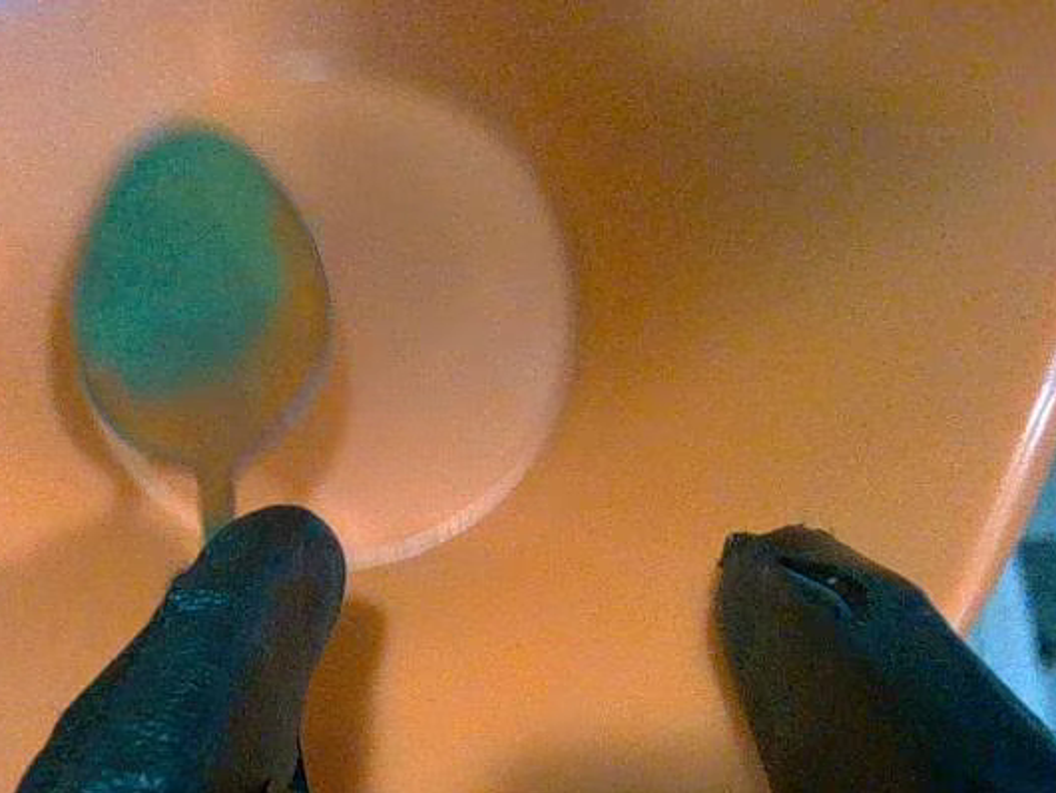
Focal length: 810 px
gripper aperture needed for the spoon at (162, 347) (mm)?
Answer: Around 49 mm, I'd say.
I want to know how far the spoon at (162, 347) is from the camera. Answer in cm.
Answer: 14.1 cm or so.
